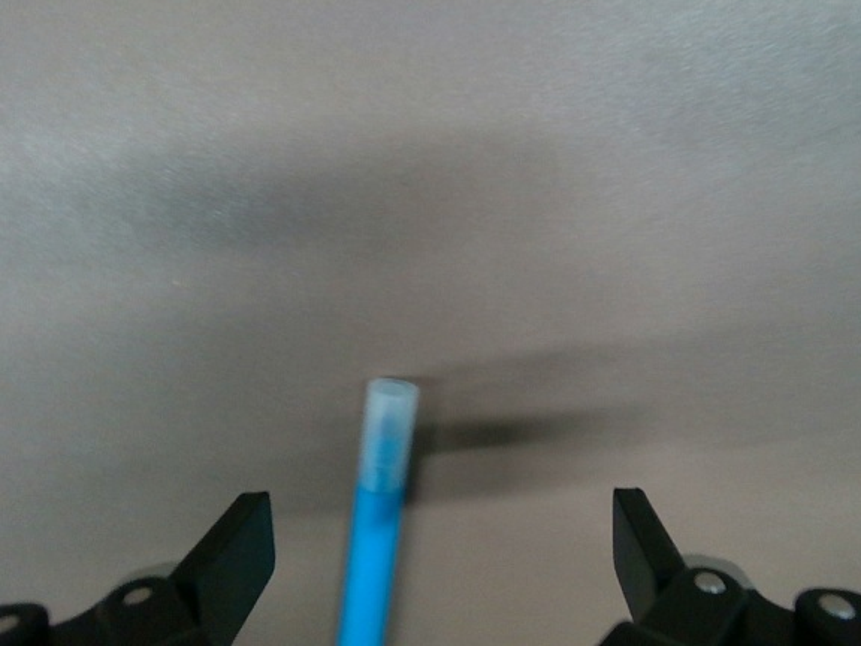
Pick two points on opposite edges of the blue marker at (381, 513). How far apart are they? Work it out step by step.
Actual span ≈ 1.5 cm
Edges: (355, 511), (399, 516)
Span in pixels = √((399 - 355)² + (516 - 511)²) = 44 px
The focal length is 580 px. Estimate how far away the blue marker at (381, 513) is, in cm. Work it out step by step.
Distance from the camera = focal length · actual span / span in pixels = 580 · 1.5 / 44 = 19.8 cm
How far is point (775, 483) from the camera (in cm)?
19.8
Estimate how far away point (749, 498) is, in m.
0.200
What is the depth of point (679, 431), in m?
0.194
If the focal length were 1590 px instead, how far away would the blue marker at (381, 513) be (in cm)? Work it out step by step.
Distance from the camera = focal length · actual span / span in pixels = 1590 · 1.5 / 44 = 54.2 cm
